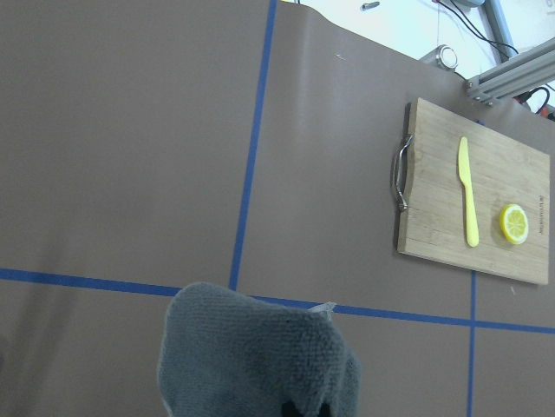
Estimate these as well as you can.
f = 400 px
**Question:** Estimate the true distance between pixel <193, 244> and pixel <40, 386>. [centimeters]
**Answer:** I get 21.0 centimetres.

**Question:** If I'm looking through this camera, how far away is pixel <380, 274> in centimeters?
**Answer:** 62.3 centimetres or so.

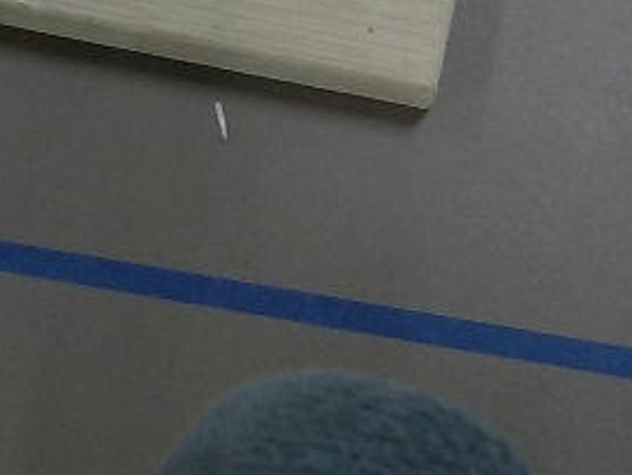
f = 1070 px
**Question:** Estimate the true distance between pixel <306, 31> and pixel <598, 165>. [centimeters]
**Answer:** I get 11.2 centimetres.

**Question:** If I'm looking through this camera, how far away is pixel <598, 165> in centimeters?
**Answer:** 36.5 centimetres or so.

